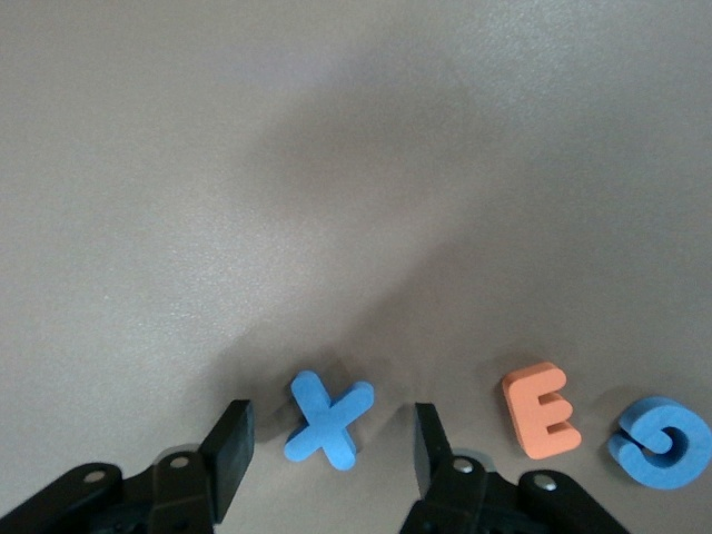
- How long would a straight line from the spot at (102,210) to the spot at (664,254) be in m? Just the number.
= 0.198
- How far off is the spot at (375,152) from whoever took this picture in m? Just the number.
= 0.147
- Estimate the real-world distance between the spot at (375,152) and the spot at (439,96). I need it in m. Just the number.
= 0.029
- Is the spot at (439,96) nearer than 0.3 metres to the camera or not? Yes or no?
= Yes.
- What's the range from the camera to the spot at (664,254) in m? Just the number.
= 0.152
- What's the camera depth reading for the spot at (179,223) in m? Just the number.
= 0.149
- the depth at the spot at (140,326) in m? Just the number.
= 0.154
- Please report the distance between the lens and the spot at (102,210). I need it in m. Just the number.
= 0.149
